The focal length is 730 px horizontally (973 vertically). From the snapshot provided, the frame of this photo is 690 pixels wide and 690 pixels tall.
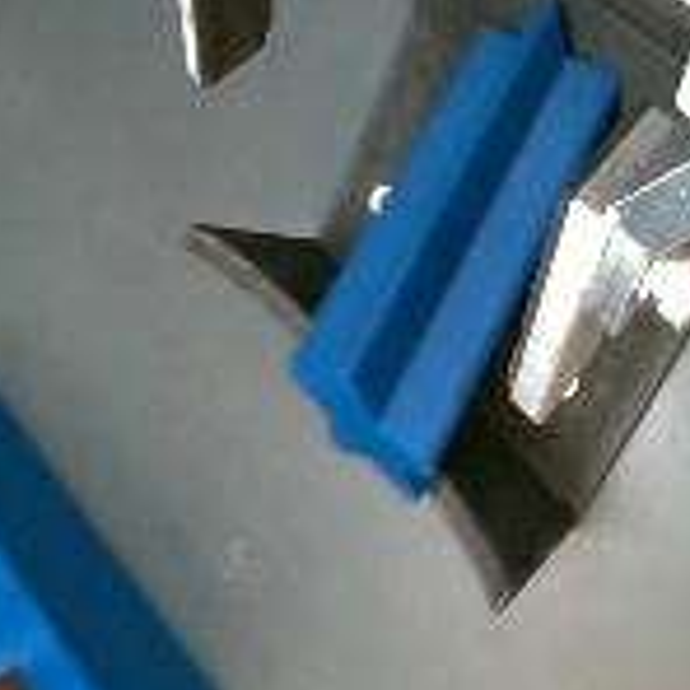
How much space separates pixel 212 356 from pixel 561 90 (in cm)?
17.0

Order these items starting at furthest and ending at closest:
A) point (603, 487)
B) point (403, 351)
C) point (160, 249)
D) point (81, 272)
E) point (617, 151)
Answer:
point (81, 272), point (160, 249), point (603, 487), point (403, 351), point (617, 151)

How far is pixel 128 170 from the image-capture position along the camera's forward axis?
33.5cm

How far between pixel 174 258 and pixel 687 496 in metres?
0.214

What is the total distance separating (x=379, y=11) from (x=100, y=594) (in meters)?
0.222

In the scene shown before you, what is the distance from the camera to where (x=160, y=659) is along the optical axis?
31.4cm

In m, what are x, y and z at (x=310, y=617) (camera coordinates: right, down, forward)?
(-0.014, 0.082, 0.292)

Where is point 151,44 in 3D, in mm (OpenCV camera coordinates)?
(-87, -102, 325)

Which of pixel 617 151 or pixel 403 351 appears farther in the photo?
pixel 403 351

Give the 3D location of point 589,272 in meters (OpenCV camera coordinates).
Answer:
(0.037, -0.008, 0.112)

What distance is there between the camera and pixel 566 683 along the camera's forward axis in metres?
0.242

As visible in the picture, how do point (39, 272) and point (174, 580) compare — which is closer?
point (174, 580)

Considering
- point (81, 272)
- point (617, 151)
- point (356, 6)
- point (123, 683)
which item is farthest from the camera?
point (81, 272)

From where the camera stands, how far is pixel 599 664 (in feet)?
0.776

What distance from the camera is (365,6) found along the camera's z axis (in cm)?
27.1

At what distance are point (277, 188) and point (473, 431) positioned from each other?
0.114 meters

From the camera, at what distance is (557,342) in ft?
0.409

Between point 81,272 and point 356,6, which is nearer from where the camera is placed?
point 356,6

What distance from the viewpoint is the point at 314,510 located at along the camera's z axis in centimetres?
29.0

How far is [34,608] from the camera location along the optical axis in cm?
30.1

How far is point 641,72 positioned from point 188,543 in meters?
0.229

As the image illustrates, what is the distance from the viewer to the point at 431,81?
25.2cm

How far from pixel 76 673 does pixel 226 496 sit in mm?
79
